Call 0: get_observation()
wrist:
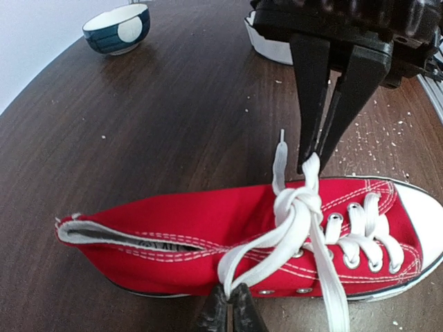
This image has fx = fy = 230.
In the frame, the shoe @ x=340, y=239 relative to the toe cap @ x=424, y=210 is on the left.
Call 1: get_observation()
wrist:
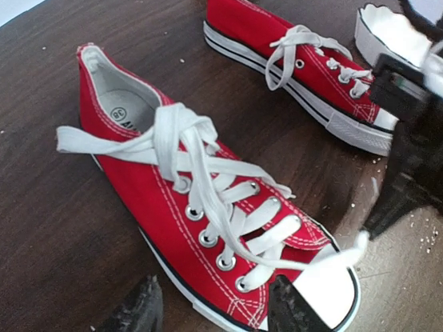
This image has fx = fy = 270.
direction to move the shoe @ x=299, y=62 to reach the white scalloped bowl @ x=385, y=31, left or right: right
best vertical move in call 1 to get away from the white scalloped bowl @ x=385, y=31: down
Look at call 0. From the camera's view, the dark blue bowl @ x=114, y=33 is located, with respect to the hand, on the left.
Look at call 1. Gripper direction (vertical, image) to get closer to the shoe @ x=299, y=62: up.
